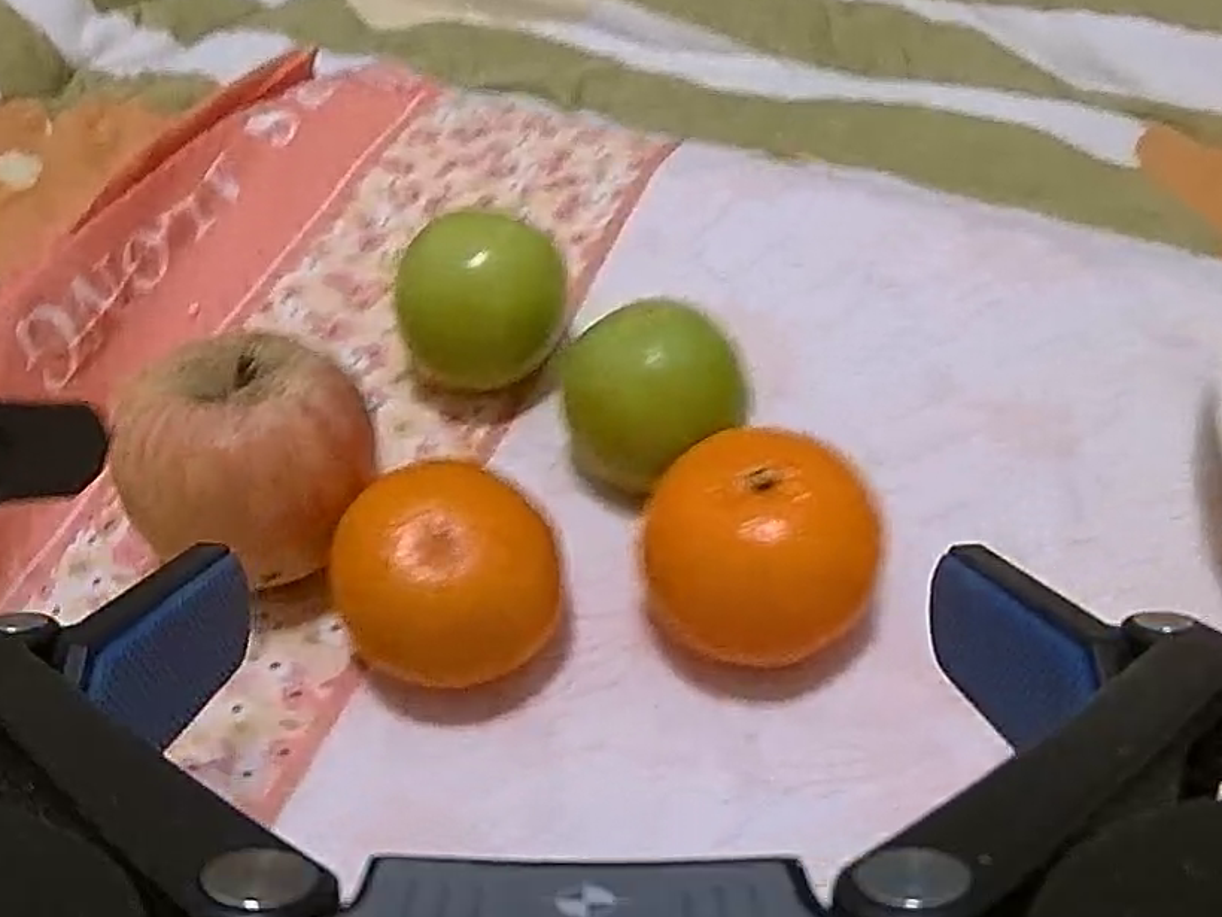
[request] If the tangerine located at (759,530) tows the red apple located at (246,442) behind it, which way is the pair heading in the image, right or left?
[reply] right
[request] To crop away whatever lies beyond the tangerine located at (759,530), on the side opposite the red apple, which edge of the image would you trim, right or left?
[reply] right
